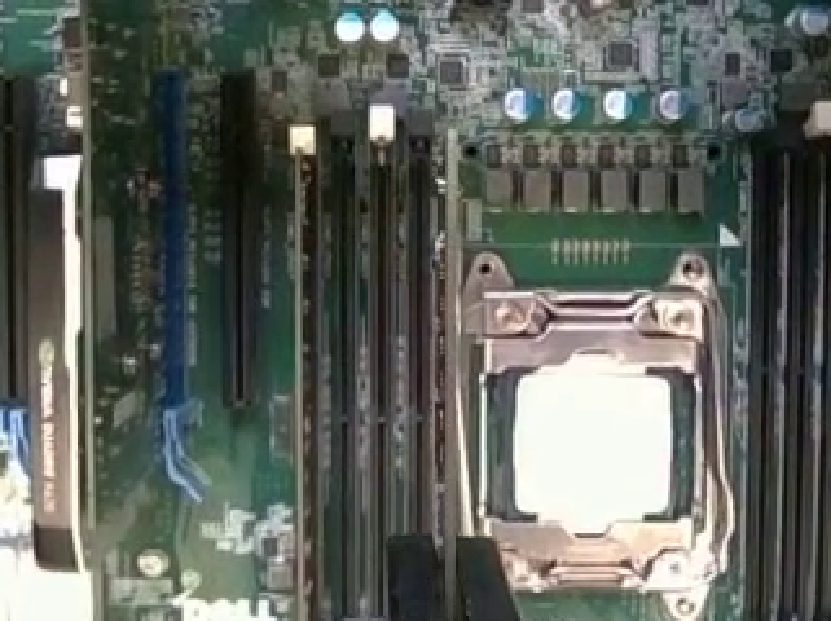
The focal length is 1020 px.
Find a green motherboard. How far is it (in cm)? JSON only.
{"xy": [301, 151], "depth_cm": 25.7}
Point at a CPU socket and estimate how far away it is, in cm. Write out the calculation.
Location: (601, 464)
Edge pixels: (593, 291), (605, 586)
Size in pixels = sqrt((605 - 593)**2 + (586 - 291)**2) = 295 px
Actual size ~ 8.1 cm
Depth = focal length * actual size / size in pixels = 1020 * 8.1 / 295 = 28.0 cm
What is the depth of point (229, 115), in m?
0.28
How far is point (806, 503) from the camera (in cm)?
28.0
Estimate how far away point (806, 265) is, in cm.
27.6
